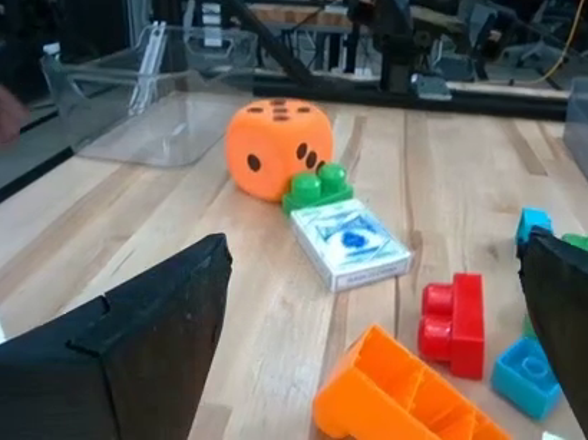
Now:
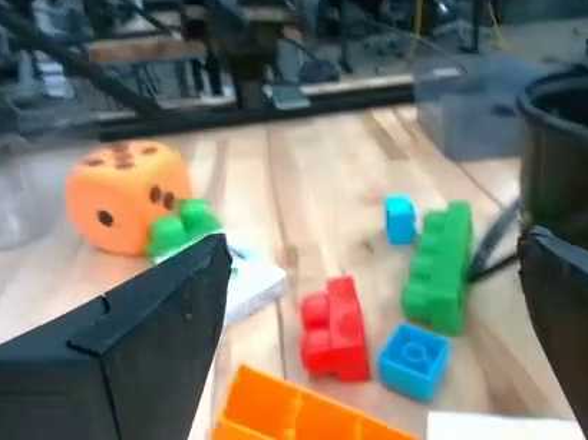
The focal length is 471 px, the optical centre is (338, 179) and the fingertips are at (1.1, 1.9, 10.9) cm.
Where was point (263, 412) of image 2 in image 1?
[388, 374]
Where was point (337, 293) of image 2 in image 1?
[464, 287]
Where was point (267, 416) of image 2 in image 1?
[391, 379]
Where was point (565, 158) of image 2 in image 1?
out of view
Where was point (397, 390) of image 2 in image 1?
[507, 398]
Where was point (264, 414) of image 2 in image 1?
[389, 376]
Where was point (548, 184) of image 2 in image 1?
out of view
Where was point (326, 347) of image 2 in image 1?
[444, 335]
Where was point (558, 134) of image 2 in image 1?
out of view
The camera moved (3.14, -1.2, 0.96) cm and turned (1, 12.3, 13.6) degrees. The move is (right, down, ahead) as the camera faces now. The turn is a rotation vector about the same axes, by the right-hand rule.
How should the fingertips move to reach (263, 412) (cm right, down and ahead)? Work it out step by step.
Same point in image 1: (388, 374)
Lens distortion: small
With the camera's turn undone = (388, 374) rotated by (-1, -12.3, -13.6) degrees = (333, 376)
Shift in x = 333 - 263 = 70 px
Pixels from centre = 333 - 338 = -5 px
Depth = (focal length × move right - pixels from centre × move ahead) / shift = (471 × 3.14 - (-5) × 0.96) / 70 = (1478.94 - (-4.8)) / 70 = 1483.74 / 70 = 21.2 cm
Right of the camera ≈ -3.4 cm
Down from the camera ≈ 10.7 cm
Offset = (right, down, depth) - fingertips = (-3.4, 10.7, 21.2) - (1.1, 1.9, 10.9) = (-4.5, 8.8, 10.3) cm
Is that point where the fingertips would close? no
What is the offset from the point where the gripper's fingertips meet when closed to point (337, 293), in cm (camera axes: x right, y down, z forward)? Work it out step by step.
Same point in image 1: (464, 287)
Lens distortion: small
With the camera's turn undone = (464, 287) rotated by (-1, -12.3, -13.6) degrees = (383, 271)
Shift in x = 383 - 337 = 46 px
Pixels from centre = 383 - 338 = 45 px
Depth = (focal length × move right - pixels from centre × move ahead) / shift = (471 × 3.14 - 45 × 0.96) / 46 = (1478.94 - 43.2) / 46 = 1435.74 / 46 = 31.2 cm
Right of the camera = (x - centre x) × depth / focal length = (337 - 338) × 31.2 / 471 = -0.1 cm
Down from the camera = (y - centre y) × depth / focal length = (293 - 179) × 31.2 / 471 = 7.6 cm
Offset = (right, down, depth) - fingertips = (-0.1, 7.6, 31.2) - (1.1, 1.9, 10.9) = (-1.2, 5.7, 20.3) cm
Is that point where the fingertips would close? no
